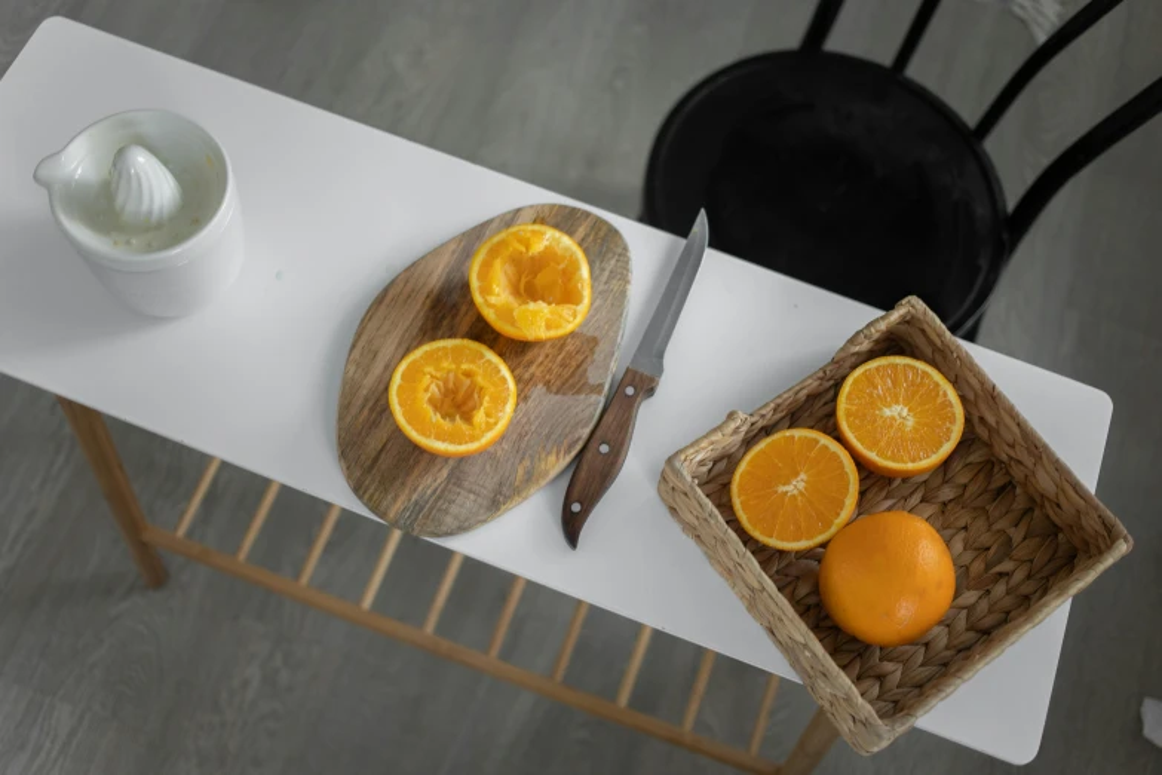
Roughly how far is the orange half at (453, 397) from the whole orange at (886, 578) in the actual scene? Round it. 0.28 metres
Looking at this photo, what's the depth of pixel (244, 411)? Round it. 1.05 metres
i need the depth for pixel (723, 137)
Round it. 1.27 metres
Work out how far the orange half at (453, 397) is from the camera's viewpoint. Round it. 1.05 metres
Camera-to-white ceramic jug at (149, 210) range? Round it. 0.98 metres
